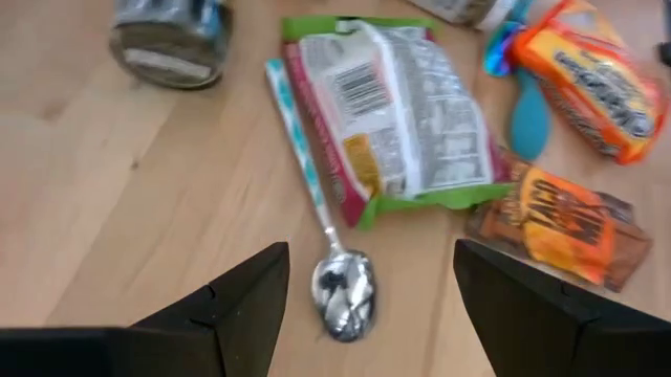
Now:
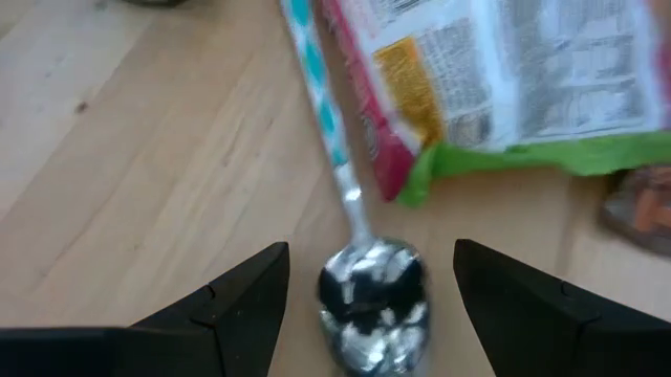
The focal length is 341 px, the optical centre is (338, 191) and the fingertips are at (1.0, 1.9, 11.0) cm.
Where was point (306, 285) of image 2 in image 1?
[301, 281]
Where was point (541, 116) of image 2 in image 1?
[432, 176]
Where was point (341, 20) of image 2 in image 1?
[319, 114]
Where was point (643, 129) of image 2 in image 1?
[484, 183]
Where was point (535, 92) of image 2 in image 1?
[429, 164]
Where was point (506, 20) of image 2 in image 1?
[413, 124]
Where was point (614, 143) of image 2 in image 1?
[470, 190]
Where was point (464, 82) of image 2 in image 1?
[393, 160]
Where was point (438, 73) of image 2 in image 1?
[379, 155]
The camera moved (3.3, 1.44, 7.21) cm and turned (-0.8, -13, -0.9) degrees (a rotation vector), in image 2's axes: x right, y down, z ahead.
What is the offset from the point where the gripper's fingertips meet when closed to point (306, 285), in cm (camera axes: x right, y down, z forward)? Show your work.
In image 1: (301, 281)
Lens distortion: small
Without the rotation = (301, 281) rotated by (0.8, 13, 0.9) degrees = (377, 276)
Disparity in x = 377 - 306 = 71 px
Pixels from centre = 377 - 338 = 39 px
Depth = (focal length · move right - pixels from centre · move ahead) / disparity = (341 · 3.3 - 39 · 7.21) / 71 = (1125.3 - 281.19) / 71 = 844.11 / 71 = 11.9 cm
Right of the camera = (x - centre x) · depth / focal length = (306 - 338) · 11.9 / 341 = -1.1 cm
Down from the camera = (y - centre y) · depth / focal length = (285 - 191) · 11.9 / 341 = 3.3 cm
From the fingertips = (right, down, depth) - fingertips = (-1.1, 3.3, 11.9) - (1.0, 1.9, 11.0) = (-2.1, 1.4, 0.9) cm
Would closing now pinch that exact spot? maybe
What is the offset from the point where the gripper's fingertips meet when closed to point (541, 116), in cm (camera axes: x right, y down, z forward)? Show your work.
In image 1: (432, 176)
Lens distortion: small
Without the rotation = (432, 176) rotated by (0.8, 13, 0.9) degrees = (523, 172)
Disparity in y = 172 - 116 = 56 px
Pixels from centre = 172 - 191 = -19 px
Depth = (focal length · move down - pixels from centre · move ahead) / disparity = (341 · 1.44 - (-19) · 7.21) / 56 = (491.04 - (-136.99)) / 56 = 628.03 / 56 = 11.2 cm
Right of the camera = (x - centre x) · depth / focal length = (541 - 338) · 11.2 / 341 = 6.7 cm
Down from the camera = (y - centre y) · depth / focal length = (116 - 191) · 11.2 / 341 = -2.5 cm
From the fingertips = (right, down, depth) - fingertips = (6.7, -2.5, 11.2) - (1.0, 1.9, 11.0) = (5.7, -4.4, 0.2) cm
Would closing now pinch that exact spot? no
